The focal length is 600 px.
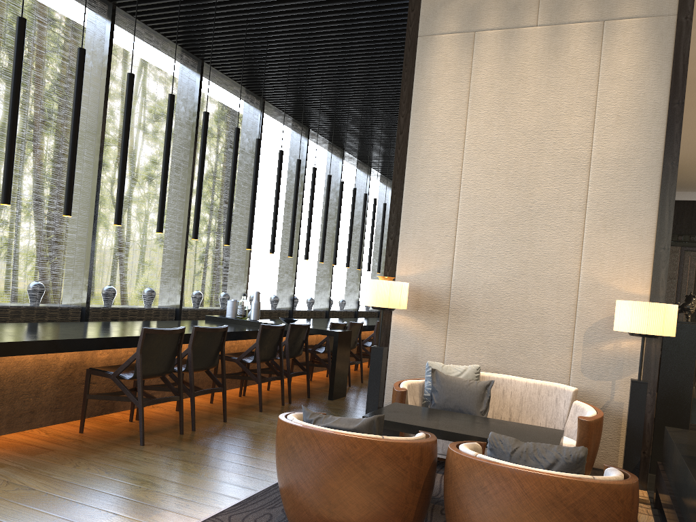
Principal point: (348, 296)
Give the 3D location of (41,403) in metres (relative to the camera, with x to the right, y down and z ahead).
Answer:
(-2.25, 0.79, 4.43)

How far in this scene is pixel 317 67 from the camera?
24.7ft

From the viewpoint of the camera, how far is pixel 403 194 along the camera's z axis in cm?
504

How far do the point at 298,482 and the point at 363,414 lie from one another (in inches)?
132

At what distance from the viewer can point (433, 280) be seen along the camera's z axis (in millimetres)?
4914

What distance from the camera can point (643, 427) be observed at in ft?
13.1

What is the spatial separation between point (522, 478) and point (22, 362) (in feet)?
11.7

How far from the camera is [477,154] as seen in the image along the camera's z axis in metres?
4.80

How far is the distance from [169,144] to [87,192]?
1.41 metres

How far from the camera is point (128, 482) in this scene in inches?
136

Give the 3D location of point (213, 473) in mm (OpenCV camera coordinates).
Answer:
(-843, 1104, 3759)

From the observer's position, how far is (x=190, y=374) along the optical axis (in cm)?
476

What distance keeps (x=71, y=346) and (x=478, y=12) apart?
4.02m

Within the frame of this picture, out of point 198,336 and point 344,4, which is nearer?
point 198,336

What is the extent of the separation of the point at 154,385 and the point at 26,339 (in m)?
1.23

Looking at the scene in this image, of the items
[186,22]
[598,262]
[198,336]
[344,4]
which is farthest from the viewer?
[186,22]

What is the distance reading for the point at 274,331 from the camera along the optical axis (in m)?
5.87

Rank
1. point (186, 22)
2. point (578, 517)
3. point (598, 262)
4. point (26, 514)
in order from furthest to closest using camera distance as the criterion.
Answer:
point (186, 22) > point (598, 262) > point (26, 514) > point (578, 517)

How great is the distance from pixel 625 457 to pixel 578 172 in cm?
206

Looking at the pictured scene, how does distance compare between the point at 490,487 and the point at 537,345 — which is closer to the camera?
the point at 490,487

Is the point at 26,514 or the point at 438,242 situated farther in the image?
the point at 438,242

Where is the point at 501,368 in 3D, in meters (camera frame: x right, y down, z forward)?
(1.19, 0.56, 4.69)

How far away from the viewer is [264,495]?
3.44 metres
